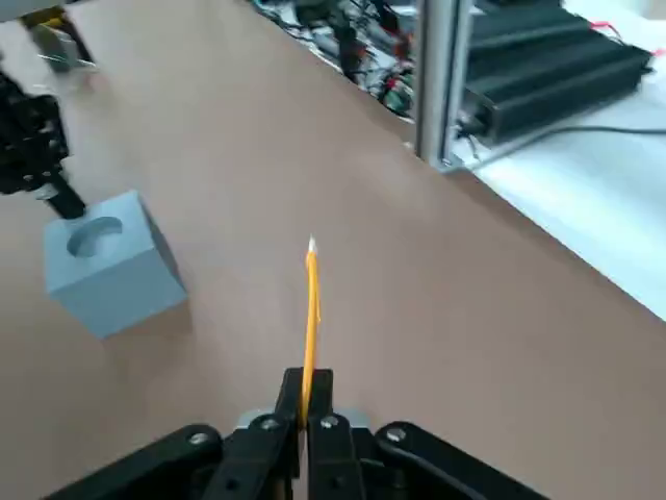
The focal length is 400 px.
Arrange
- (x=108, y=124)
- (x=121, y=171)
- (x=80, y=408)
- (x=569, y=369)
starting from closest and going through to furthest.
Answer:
(x=569, y=369) → (x=80, y=408) → (x=121, y=171) → (x=108, y=124)

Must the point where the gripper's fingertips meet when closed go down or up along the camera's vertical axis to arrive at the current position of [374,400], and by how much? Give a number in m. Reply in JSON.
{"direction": "down", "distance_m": 0.061}

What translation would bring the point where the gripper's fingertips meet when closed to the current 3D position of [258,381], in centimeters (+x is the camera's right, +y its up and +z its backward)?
(-5.4, -5.3, -17.8)

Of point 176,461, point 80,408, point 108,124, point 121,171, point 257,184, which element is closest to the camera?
point 176,461

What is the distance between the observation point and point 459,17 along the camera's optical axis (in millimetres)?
364

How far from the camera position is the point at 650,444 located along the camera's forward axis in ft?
0.900

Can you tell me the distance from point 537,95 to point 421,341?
14.40 inches

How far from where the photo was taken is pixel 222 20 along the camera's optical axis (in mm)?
901

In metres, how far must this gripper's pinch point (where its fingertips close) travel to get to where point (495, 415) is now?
0.202

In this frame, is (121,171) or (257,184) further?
(121,171)

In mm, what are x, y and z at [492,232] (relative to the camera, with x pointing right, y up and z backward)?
(163, 19, -413)

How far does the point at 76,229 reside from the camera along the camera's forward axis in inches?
14.09

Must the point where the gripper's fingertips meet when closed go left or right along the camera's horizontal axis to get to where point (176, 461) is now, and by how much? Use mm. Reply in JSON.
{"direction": "left", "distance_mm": 29}

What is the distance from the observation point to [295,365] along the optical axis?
34.0cm

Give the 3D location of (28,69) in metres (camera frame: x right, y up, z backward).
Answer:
(-0.634, 0.378, -0.830)

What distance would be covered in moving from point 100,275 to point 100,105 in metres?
0.503

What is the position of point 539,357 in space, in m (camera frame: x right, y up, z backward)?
(0.165, -0.085, -0.322)

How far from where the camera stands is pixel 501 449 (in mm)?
281

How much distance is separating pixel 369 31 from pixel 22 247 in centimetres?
64.5

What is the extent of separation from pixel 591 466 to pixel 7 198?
707mm

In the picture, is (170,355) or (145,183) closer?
(170,355)

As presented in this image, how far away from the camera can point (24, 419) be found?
1.095 feet

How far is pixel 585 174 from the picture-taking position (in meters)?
0.465

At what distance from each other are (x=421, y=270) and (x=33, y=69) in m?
0.918

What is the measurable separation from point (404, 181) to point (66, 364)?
393 mm

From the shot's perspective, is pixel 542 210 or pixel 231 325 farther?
pixel 542 210

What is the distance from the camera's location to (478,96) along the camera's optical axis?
19.82 inches
